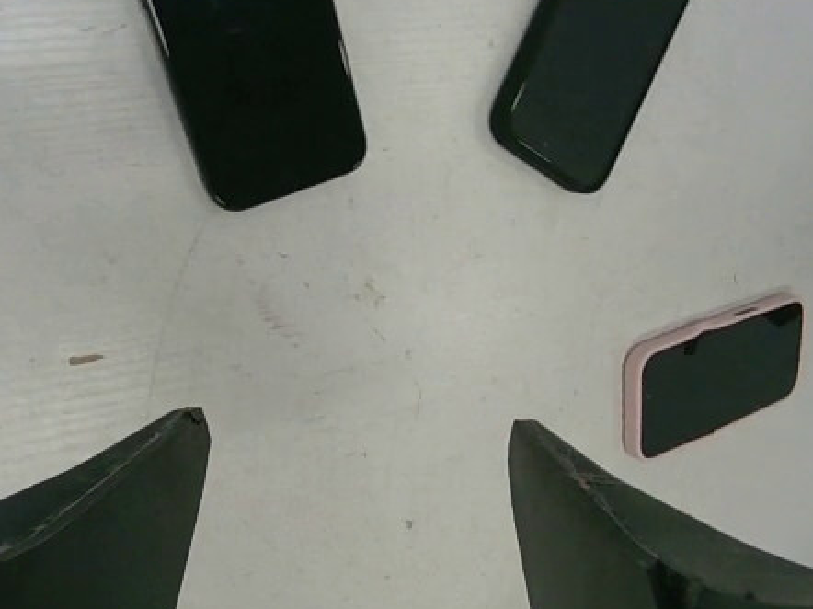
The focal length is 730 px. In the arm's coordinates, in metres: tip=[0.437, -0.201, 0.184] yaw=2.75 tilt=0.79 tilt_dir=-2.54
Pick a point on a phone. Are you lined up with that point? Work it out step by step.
Phone: at (593, 46)
Where the gripper would land if lowered straight down: (175, 300)
Offset right in the image ≈ 0.199 m
Offset up in the image ≈ 0.109 m
Image right, in the arm's axes = (cos(yaw), sin(yaw)) = (cos(2.75), sin(2.75)) = (-0.924, 0.382)
Image up, in the arm's axes = (-sin(yaw), cos(yaw)) = (-0.382, -0.924)
Move = offset right · image right + offset up · image up = 0.199 · (-0.924, 0.382) + 0.109 · (-0.382, -0.924) = (-0.226, -0.025) m
Goal = tip + move = (0.437, -0.201) + (-0.226, -0.025) = (0.211, -0.226) m
Length of the move = √((-0.226)² + (-0.025)²) = 0.227 m
Lined up (within 0.02 m)? 0.227 ≥ 0.02, so no
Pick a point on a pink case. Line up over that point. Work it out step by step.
Pink case: at (744, 311)
Where the gripper would land if lowered straight down: (175, 300)
Offset right in the image ≈ 0.346 m
Offset up in the image ≈ -0.034 m
Image right, in the arm's axes = (cos(yaw), sin(yaw)) = (cos(2.75), sin(2.75)) = (-0.924, 0.382)
Image up, in the arm's axes = (-sin(yaw), cos(yaw)) = (-0.382, -0.924)
Move = offset right · image right + offset up · image up = 0.346 · (-0.924, 0.382) + (-0.034) · (-0.382, -0.924) = (-0.307, 0.164) m
Goal = tip + move = (0.437, -0.201) + (-0.307, 0.164) = (0.130, -0.037) m
Length of the move = √((-0.307)² + 0.164²) = 0.348 m
Lined up to begin with (within 0.02 m)? 0.348 ≥ 0.02, so no
